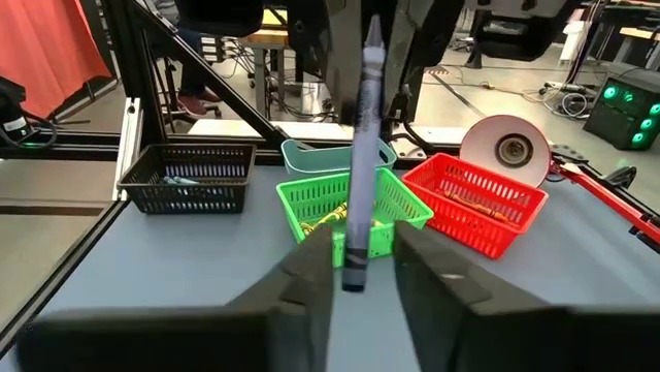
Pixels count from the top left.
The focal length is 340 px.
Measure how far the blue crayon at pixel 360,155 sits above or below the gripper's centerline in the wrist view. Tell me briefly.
Looks like 2.6 centimeters up.
